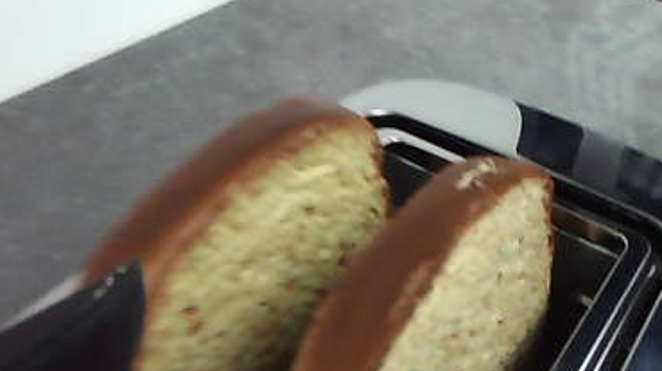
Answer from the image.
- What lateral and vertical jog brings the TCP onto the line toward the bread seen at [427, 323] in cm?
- Translate 0.1 cm right and 3.5 cm down.
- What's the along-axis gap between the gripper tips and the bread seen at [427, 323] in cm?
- Still 4.1 cm.
